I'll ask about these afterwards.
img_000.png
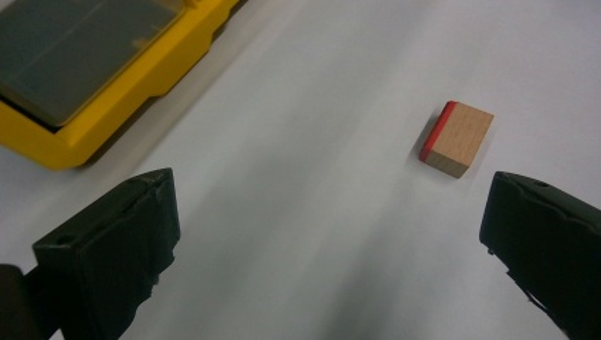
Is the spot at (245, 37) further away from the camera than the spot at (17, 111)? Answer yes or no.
Yes.
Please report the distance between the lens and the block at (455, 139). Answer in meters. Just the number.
0.158
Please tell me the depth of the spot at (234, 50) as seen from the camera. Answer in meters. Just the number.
0.223
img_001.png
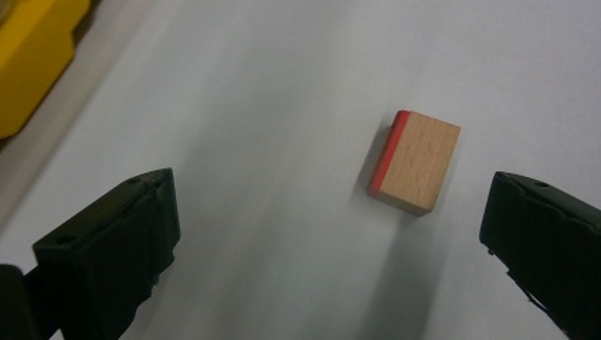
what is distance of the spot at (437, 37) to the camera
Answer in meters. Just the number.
0.145
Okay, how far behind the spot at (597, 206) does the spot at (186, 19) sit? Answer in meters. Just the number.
0.043
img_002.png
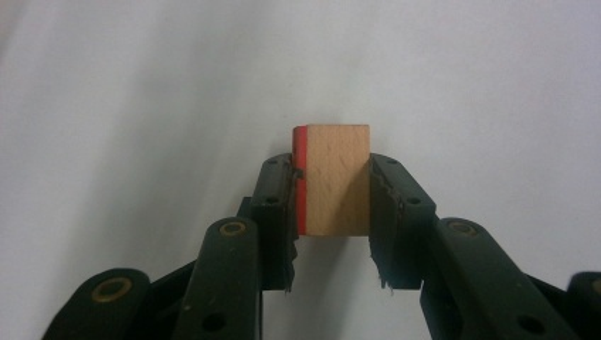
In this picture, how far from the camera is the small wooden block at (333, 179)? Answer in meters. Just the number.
0.086
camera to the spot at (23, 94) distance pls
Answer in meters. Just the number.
0.130
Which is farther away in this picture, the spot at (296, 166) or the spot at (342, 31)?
spot at (342, 31)
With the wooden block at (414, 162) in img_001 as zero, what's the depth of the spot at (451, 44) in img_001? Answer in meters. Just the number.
0.029
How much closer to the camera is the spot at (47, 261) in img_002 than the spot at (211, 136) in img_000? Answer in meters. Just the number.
0.071
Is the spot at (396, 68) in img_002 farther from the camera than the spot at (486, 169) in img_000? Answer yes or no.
No.
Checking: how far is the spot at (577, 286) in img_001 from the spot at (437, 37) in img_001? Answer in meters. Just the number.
0.121
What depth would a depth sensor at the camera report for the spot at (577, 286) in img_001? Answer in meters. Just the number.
0.062
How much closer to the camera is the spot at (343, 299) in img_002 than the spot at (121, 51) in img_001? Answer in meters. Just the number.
0.039
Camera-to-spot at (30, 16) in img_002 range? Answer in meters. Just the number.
0.134
